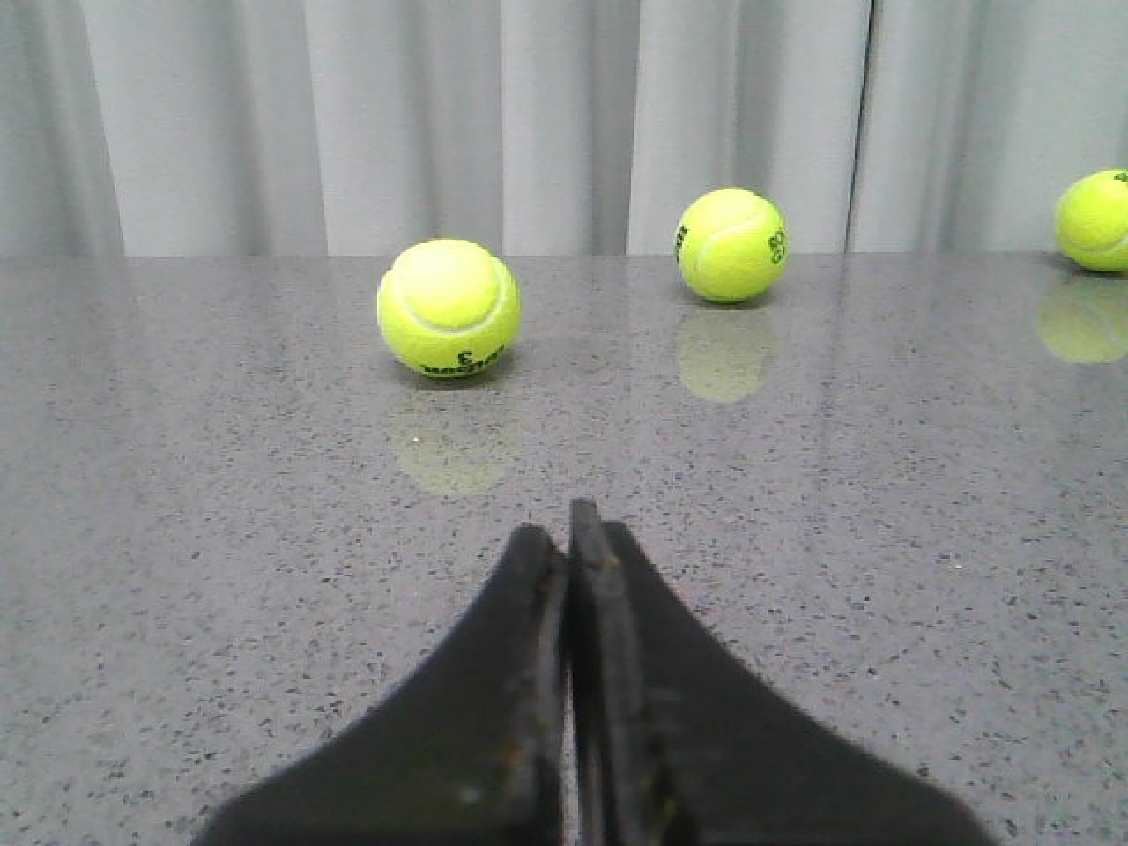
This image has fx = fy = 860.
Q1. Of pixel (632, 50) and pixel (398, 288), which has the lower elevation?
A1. pixel (398, 288)

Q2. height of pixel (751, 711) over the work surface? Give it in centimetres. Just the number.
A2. 10.9

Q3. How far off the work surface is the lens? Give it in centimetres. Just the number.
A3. 16.2

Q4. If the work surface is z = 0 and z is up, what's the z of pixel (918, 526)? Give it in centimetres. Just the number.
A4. 0.0

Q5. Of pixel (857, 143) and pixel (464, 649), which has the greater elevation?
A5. pixel (464, 649)

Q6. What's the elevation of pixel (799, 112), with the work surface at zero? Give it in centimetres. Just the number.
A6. 10.2

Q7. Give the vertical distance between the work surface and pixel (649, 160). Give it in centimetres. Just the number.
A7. 7.3

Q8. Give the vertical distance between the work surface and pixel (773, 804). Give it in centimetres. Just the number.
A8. 11.3

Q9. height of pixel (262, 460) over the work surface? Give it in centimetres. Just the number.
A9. 0.0

